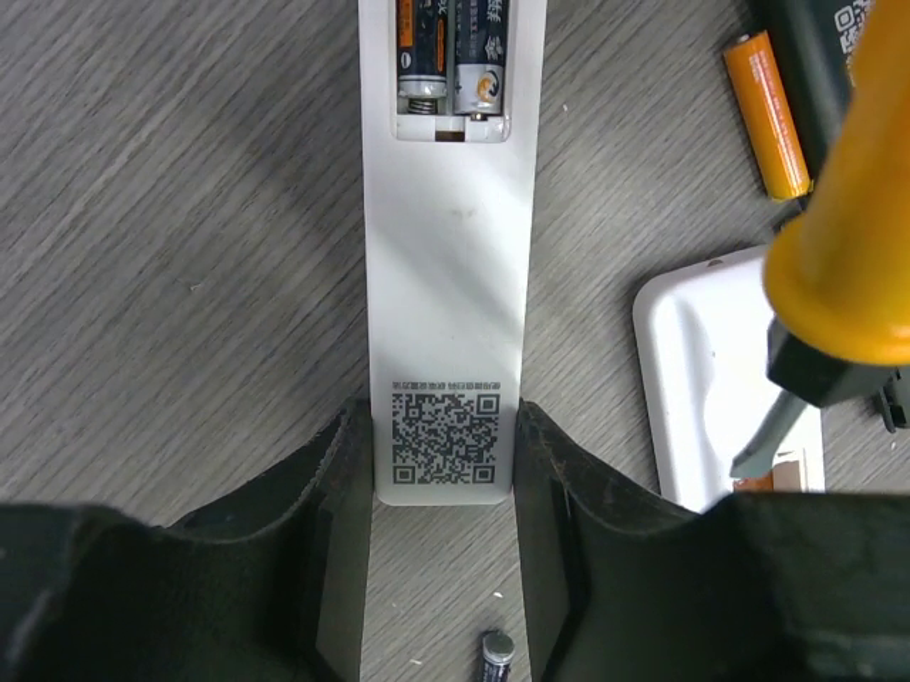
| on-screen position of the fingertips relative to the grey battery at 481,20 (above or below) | below |
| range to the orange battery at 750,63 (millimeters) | 139 |
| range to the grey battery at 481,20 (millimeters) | 105 |
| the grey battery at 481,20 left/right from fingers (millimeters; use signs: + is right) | 8 |
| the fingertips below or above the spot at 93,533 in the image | above |
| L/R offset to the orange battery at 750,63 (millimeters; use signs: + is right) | 78 |
